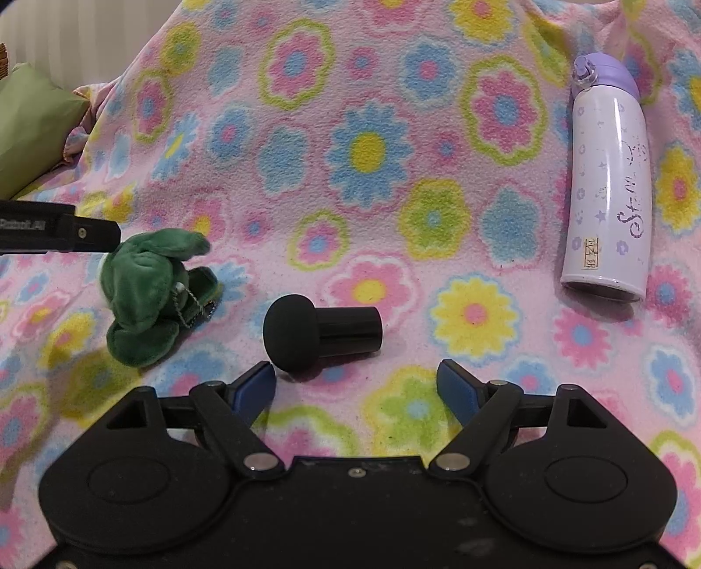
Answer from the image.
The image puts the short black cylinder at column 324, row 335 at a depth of 14.8 cm.
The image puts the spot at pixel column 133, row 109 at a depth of 25.8 cm.
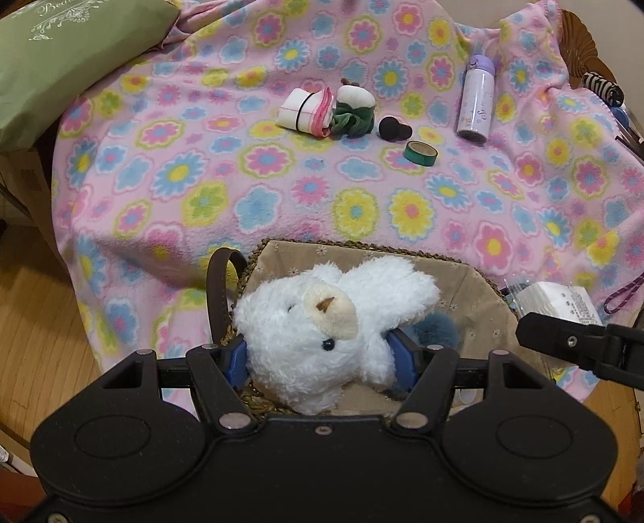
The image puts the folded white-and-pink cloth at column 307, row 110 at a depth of 37.9 cm.
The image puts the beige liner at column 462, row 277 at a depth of 29.9 cm.
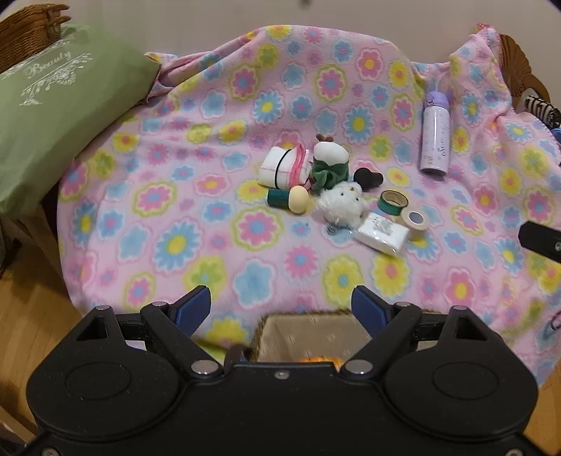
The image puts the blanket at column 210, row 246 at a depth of 31.4 cm.
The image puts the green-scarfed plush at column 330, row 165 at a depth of 39.2 cm.
